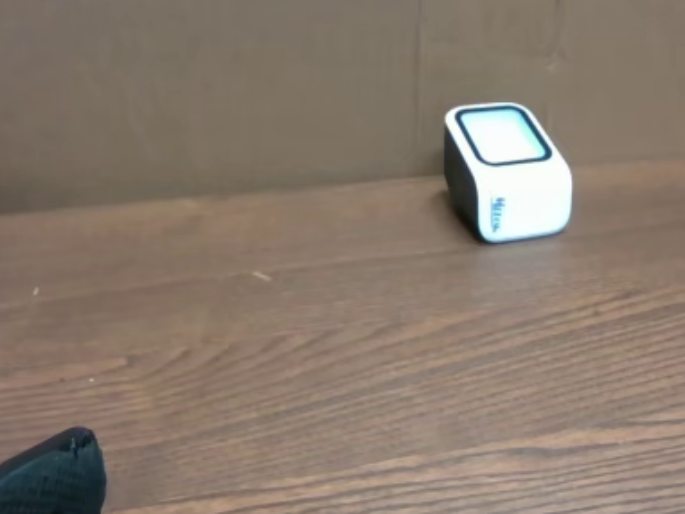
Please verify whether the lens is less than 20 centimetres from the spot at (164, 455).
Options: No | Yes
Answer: No
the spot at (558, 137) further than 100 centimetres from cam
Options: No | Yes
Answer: No
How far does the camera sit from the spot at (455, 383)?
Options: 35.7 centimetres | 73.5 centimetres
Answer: 35.7 centimetres
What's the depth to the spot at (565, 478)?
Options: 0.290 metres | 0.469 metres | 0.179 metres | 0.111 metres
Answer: 0.290 metres
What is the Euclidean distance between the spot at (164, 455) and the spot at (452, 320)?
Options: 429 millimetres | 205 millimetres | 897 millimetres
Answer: 205 millimetres
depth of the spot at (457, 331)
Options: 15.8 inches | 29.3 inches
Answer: 15.8 inches
